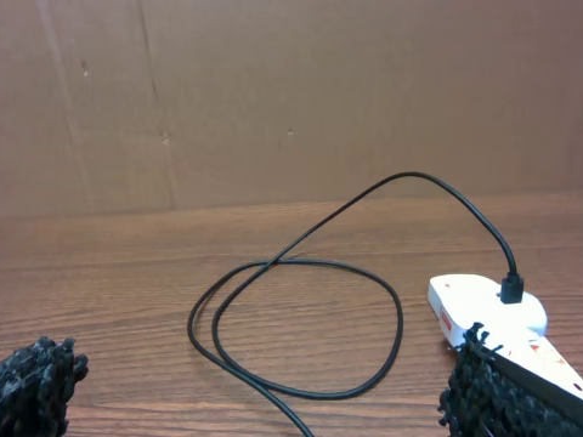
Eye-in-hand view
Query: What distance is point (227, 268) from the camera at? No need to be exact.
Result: 48 cm
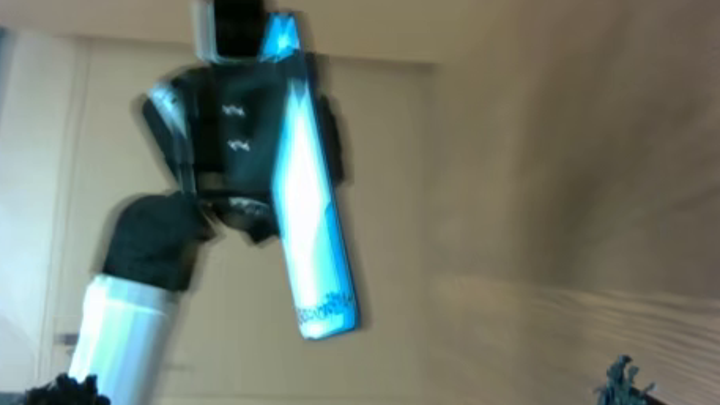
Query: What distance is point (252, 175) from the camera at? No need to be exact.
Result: 28 cm
